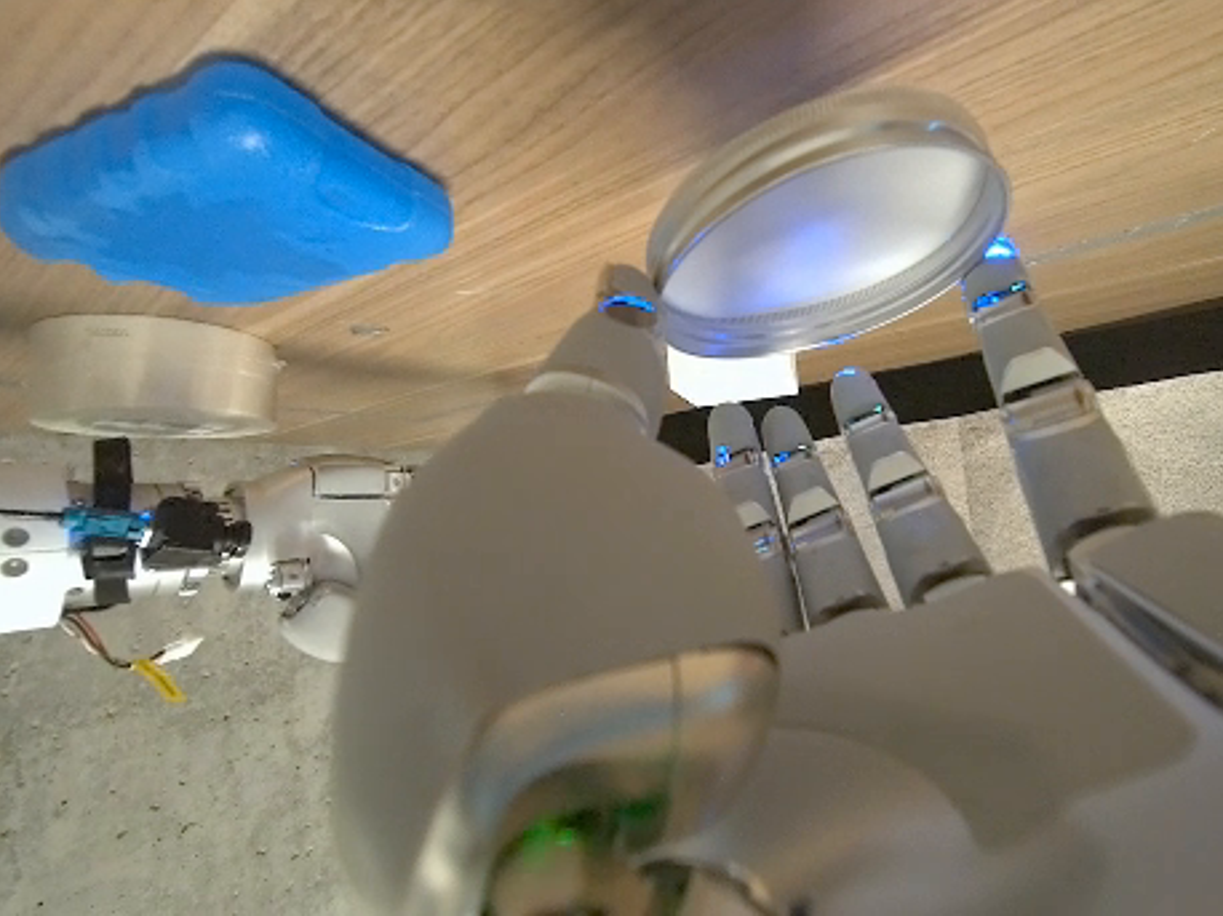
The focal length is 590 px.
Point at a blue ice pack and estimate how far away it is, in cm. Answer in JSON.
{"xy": [214, 182], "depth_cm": 17.6}
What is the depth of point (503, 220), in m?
0.265
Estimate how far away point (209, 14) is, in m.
0.151
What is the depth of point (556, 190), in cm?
24.4
